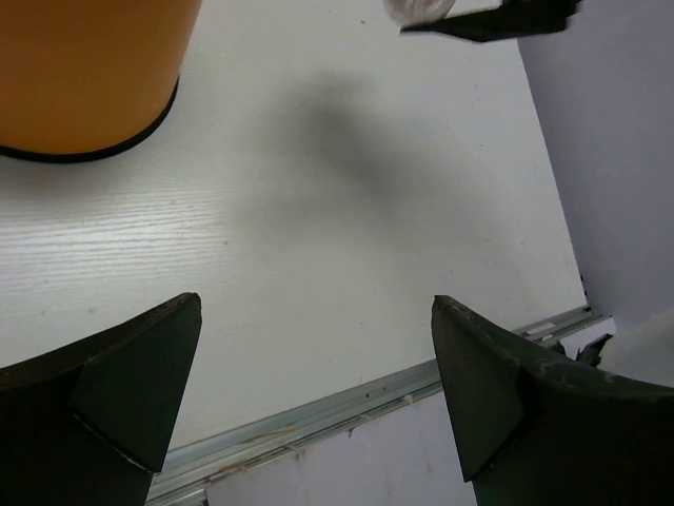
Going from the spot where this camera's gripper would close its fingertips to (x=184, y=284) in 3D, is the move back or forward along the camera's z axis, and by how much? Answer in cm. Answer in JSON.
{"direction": "forward", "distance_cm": 24.5}

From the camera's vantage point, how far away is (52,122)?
0.300 meters

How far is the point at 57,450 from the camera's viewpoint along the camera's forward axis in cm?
7.4

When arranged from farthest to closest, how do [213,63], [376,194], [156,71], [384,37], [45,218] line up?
[384,37] → [376,194] → [213,63] → [45,218] → [156,71]

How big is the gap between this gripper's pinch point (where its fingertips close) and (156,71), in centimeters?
25.7

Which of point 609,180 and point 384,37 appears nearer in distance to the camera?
point 384,37

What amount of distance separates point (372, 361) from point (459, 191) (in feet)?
0.980

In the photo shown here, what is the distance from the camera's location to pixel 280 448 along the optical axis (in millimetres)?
413

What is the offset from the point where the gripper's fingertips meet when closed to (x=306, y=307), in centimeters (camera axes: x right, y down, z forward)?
(-1.9, 3.9, 30.7)

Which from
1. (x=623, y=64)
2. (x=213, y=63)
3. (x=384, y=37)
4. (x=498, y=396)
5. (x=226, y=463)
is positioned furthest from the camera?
(x=623, y=64)

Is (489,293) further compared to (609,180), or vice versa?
(609,180)

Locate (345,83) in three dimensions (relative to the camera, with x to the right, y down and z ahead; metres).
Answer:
(0.022, -0.230, 0.547)

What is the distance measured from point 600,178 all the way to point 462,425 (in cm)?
81.9

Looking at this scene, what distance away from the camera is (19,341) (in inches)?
12.69

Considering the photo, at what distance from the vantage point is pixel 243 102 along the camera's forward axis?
0.464 meters

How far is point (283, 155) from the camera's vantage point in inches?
18.80

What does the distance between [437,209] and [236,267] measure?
1.022 ft

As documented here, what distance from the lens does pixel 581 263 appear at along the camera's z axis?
2.644 feet

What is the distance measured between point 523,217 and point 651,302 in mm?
281

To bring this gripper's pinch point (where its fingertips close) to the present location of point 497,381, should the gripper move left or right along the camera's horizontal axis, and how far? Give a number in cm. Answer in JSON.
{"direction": "right", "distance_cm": 4.2}

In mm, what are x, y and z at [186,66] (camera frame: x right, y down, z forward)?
(-151, -202, 436)

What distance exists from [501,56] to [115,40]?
723mm

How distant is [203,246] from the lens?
1.349 ft

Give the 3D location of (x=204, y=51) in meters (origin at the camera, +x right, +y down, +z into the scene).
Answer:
(-0.136, -0.226, 0.451)

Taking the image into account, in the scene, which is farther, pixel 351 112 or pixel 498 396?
pixel 351 112

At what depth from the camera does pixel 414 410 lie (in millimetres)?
500

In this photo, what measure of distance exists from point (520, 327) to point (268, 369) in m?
0.421
